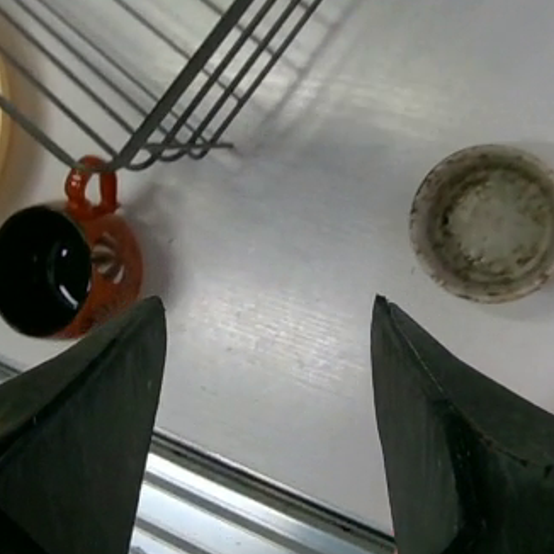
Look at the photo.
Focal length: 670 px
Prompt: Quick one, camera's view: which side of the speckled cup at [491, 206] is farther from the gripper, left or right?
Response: Right

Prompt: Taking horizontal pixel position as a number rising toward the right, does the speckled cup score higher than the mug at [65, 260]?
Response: Yes

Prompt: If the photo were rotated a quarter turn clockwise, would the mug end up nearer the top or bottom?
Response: Top

